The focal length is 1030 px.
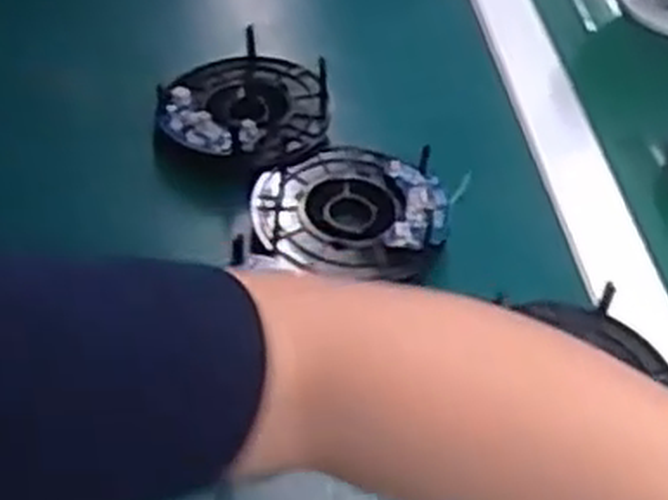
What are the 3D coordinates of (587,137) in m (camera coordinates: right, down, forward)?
(0.293, -0.130, 1.192)

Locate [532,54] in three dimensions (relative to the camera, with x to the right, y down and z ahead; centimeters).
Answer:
(22.4, -22.2, 116.6)

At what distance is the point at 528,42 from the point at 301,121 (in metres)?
0.632

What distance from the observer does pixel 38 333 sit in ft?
0.847

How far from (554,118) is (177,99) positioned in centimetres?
71.9

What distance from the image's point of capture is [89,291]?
272 millimetres

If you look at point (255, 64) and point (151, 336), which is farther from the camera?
point (255, 64)

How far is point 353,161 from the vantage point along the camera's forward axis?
0.572m

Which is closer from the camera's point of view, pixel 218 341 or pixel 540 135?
pixel 218 341

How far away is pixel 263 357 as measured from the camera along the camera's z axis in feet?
0.947

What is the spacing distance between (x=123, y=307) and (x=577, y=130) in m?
1.002

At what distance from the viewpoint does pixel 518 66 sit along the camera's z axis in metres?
1.185

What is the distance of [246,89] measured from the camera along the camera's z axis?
0.611 m

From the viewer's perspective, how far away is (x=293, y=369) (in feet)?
0.937

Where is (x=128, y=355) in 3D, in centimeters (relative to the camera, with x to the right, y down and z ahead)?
(-5.5, 2.8, 27.5)

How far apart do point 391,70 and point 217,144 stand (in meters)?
0.357

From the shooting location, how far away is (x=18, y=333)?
9.99 inches

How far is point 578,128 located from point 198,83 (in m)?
0.690

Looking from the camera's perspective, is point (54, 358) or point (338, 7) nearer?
point (54, 358)

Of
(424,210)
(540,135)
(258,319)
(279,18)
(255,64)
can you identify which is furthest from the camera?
(540,135)

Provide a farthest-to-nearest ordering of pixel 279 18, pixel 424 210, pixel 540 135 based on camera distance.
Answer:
pixel 540 135, pixel 279 18, pixel 424 210

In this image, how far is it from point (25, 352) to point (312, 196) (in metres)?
0.318

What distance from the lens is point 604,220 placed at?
1.267 m
